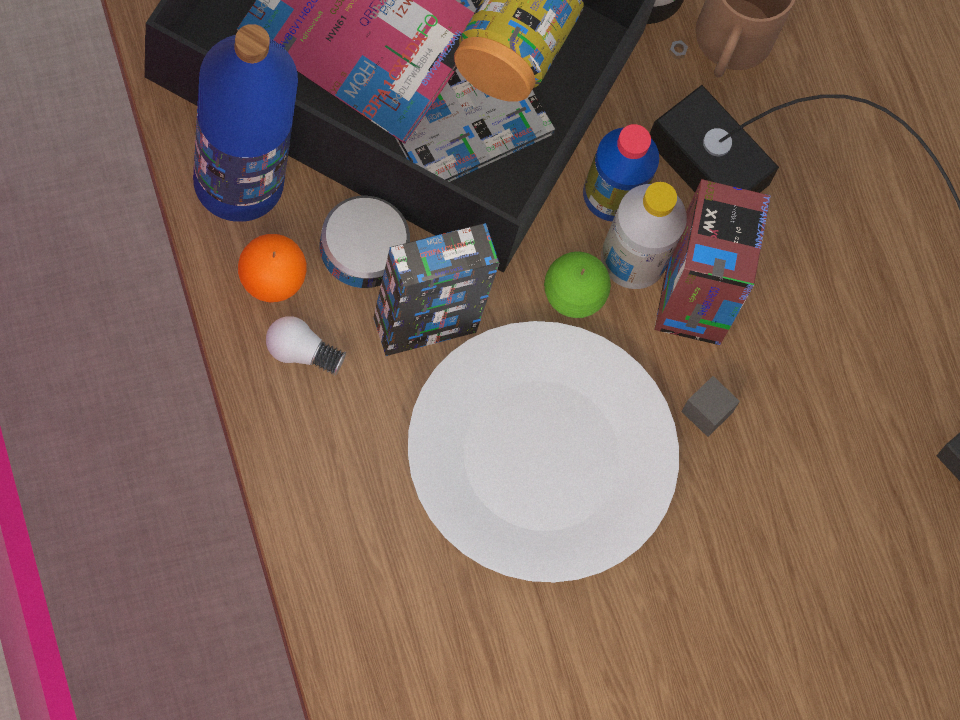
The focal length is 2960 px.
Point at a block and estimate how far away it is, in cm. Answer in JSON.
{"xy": [710, 406], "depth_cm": 279.9}
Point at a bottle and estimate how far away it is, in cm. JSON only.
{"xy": [643, 235], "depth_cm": 276.1}
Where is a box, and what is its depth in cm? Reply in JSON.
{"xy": [435, 289], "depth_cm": 267.7}
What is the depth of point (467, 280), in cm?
268.1
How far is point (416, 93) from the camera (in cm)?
284.7
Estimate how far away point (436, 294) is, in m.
2.691
